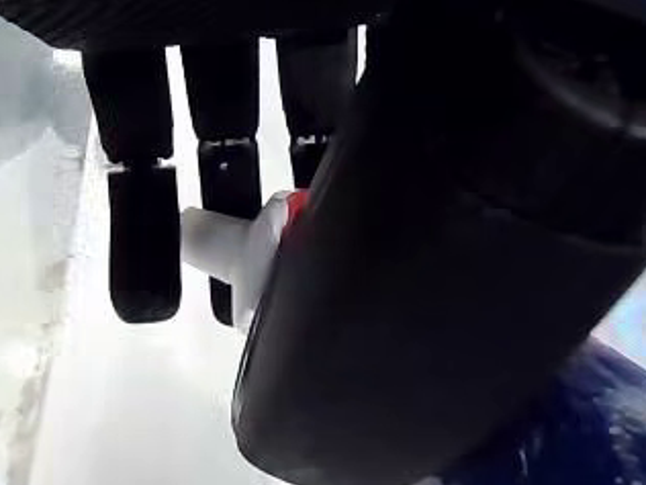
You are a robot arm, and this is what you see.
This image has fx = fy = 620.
In terms of distance to the camera, between point x=193, y=95 and point x=587, y=213 the larger belongs to point x=193, y=95.
The actual distance between point x=393, y=293 and point x=587, y=213 is close to 1.9 cm.
From the camera, point x=567, y=365 is more distant than point x=518, y=348 by 2.1 cm.
